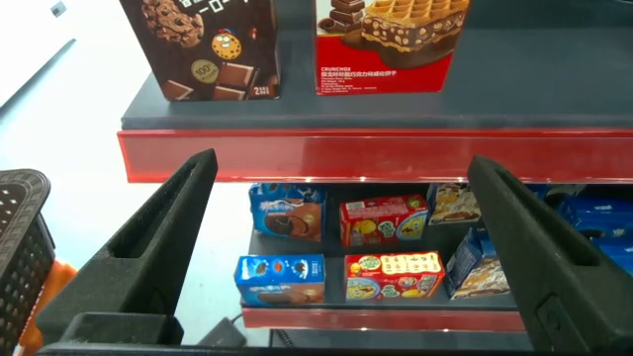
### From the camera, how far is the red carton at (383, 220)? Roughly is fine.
about 0.56 m

